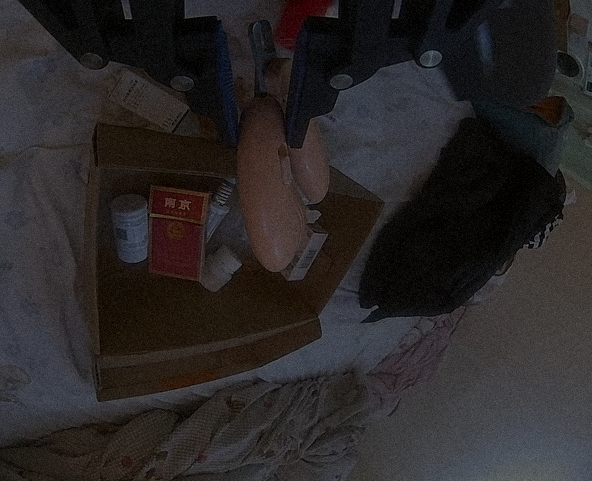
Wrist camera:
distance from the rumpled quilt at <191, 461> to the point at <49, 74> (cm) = 63.0
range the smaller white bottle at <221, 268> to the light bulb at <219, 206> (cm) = 8.1
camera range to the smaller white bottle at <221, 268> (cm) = 33.1
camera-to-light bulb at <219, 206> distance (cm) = 28.4
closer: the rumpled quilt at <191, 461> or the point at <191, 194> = point at <191, 194>
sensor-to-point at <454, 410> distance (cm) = 126.7
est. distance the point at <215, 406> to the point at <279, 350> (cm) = 22.2
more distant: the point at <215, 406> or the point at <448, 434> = point at <448, 434>
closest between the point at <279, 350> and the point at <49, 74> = point at <49, 74>
